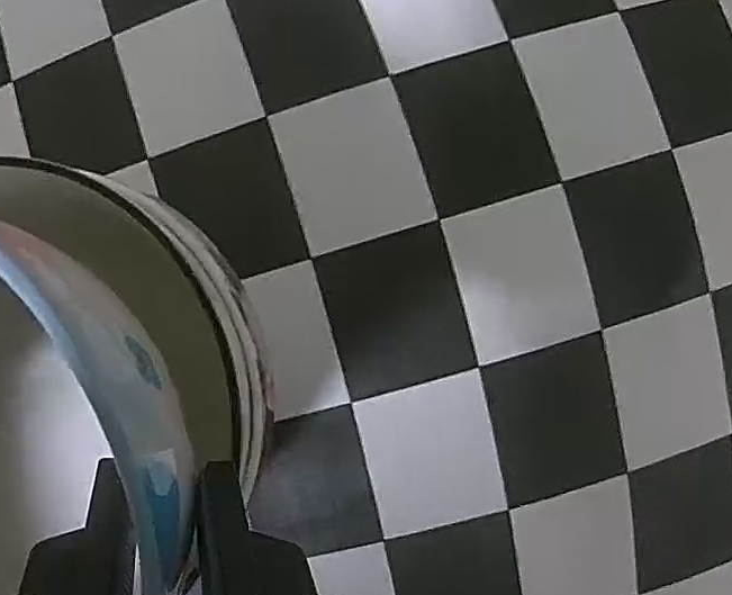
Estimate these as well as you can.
> If I'm looking through this camera, how far away is the spot at [572, 204]?
20.3 cm.
> i need the depth for the spot at [569, 492]
20.7 cm.
> Can you estimate how far the spot at [274, 33] is from the spot at [343, 241]?
6.8 cm.
> Is the spot at [538, 341] out past 30 cm from the camera?
Nope.
> What is the distance between the camera and the spot at [274, 33]?
20.4 cm.
> I need to know: is the spot at [473, 89] over 28 cm from the camera?
Nope.
> How far off is the spot at [611, 454] from the spot at [538, 341]?
4.4 cm.
> How far back from the lens is the spot at [611, 454]?
20.6 cm.
